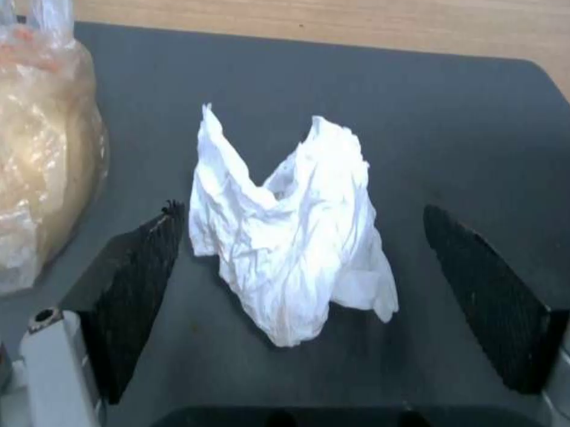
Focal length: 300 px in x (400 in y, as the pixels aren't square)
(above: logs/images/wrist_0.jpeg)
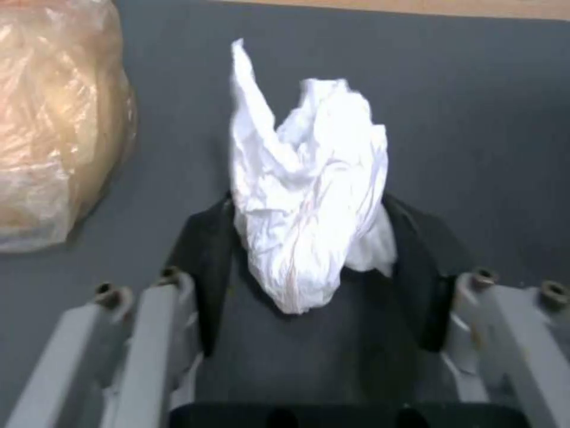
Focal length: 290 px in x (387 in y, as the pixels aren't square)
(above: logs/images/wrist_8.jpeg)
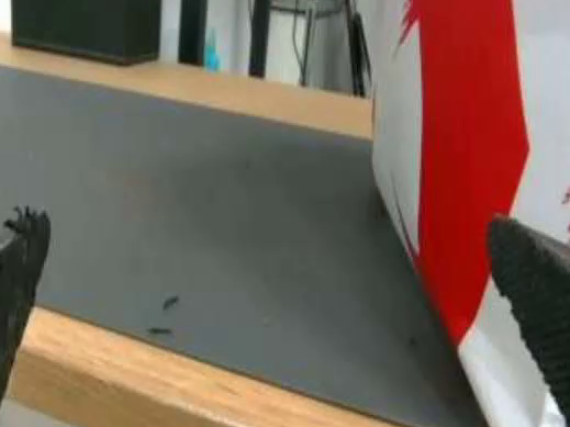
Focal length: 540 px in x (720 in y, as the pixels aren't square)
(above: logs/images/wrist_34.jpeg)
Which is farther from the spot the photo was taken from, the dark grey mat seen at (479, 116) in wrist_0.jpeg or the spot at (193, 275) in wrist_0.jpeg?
The dark grey mat seen at (479, 116) in wrist_0.jpeg.
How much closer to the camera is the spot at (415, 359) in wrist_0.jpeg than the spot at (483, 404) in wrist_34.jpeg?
64mm.
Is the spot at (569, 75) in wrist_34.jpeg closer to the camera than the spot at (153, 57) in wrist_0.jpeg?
Yes.
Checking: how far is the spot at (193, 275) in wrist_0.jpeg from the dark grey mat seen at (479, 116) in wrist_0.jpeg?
223mm.
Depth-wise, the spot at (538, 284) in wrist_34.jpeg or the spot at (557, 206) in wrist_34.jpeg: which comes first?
The spot at (538, 284) in wrist_34.jpeg.
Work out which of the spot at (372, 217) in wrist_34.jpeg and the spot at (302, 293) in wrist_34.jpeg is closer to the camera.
The spot at (302, 293) in wrist_34.jpeg.
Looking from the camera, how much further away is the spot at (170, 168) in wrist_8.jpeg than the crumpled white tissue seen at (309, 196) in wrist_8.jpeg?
33mm.
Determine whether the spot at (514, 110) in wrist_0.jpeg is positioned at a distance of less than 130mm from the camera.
No.
